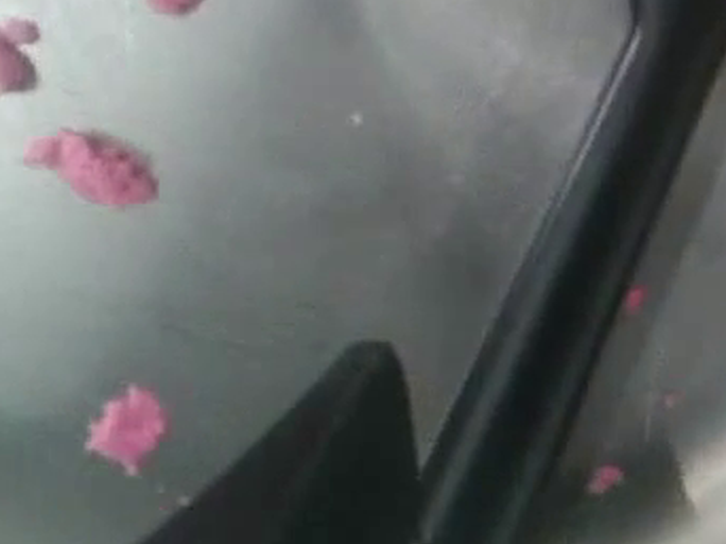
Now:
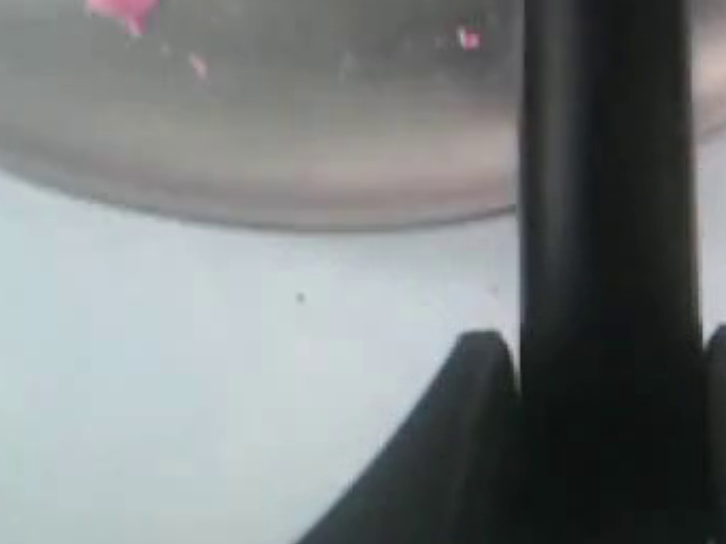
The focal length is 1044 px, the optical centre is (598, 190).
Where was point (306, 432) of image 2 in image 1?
out of view
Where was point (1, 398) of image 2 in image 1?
out of view
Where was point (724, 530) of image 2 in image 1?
on the gripper
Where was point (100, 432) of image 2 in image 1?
out of view
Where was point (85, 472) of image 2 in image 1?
out of view
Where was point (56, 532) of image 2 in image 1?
out of view
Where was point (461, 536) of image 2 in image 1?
on the gripper
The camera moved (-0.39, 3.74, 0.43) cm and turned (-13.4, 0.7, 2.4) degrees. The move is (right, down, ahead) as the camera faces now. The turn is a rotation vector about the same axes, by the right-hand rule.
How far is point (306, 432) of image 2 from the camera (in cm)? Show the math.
In image 1: out of view, so can't triangulate
Estimated depth ≈ 21.9 cm
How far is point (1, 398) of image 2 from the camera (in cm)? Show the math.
In image 1: out of view, so can't triangulate
Estimated depth ≈ 21.4 cm
